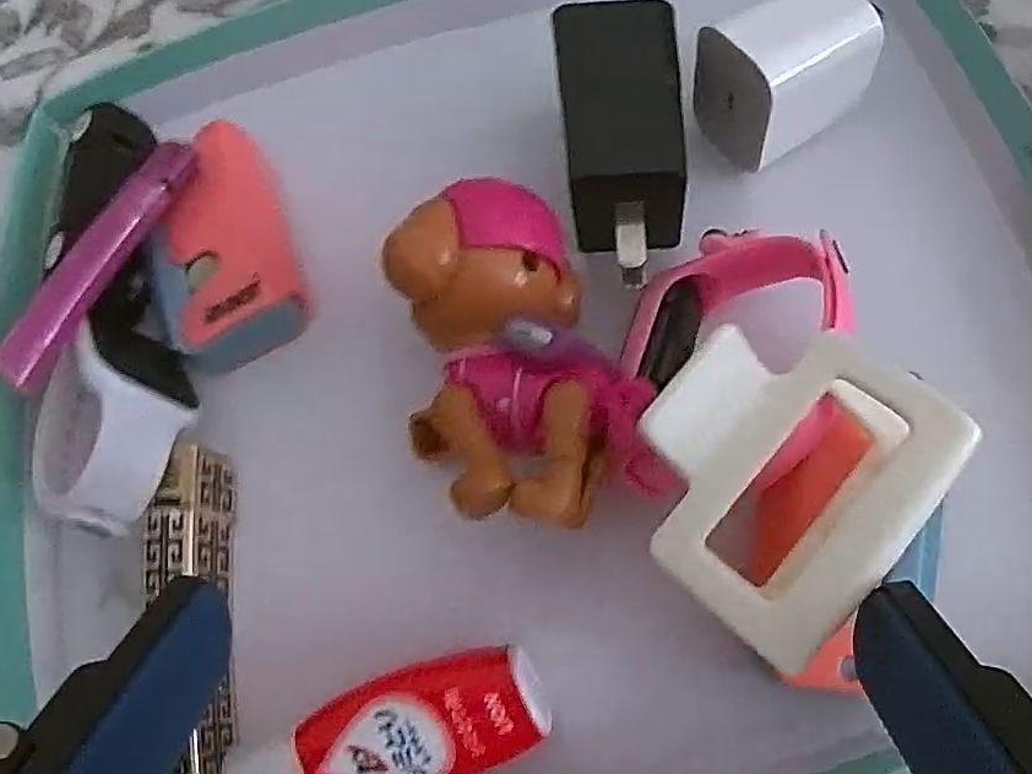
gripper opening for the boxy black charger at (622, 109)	2.6 centimeters
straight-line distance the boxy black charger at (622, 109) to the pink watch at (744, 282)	4.8 centimeters
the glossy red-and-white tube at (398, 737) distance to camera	13.7 centimeters
